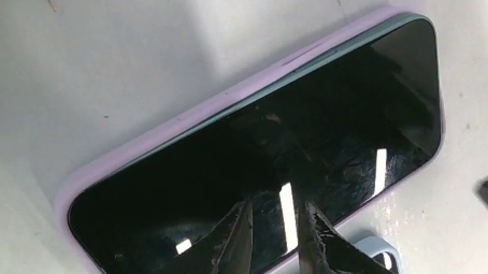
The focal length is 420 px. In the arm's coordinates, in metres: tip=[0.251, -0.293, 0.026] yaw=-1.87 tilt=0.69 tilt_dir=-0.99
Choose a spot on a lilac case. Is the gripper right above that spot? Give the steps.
Lilac case: pixel (105, 166)
Going straight down, the gripper lands at: (259, 193)
Offset right in the picture ~ -0.051 m
Offset up in the picture ~ 0.019 m
Picture right, in the arm's axes = (cos(yaw), sin(yaw)) = (cos(-1.87), sin(-1.87)) = (-0.295, -0.956)
Picture up, in the arm's axes = (-sin(yaw), cos(yaw)) = (0.956, -0.295)
Move = offset right * picture right + offset up * picture up = -0.051 * (-0.295, -0.956) + 0.019 * (0.956, -0.295) = (0.033, 0.043) m
Target = tip + move = (0.251, -0.293) + (0.033, 0.043) = (0.284, -0.250) m
Length of the move = sqrt(0.033**2 + 0.043**2) = 0.054 m
Lined up (within 0.02 m)? 0.054 >= 0.02, so no
